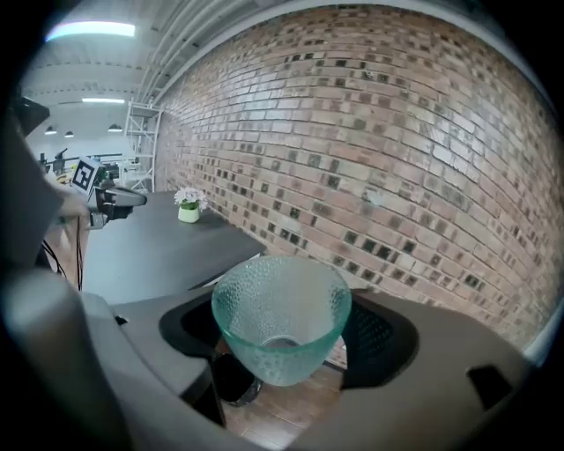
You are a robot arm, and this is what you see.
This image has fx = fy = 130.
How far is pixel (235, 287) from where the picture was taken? 7.9 cm
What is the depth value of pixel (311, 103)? 44.4 cm
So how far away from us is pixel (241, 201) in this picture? 75.0 cm
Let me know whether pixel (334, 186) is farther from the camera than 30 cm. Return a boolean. True
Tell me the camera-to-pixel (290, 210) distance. 59.9 cm
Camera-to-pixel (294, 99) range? 47.1 cm
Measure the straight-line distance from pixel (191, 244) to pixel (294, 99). 81.8 cm
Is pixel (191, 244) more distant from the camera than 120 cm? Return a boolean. False
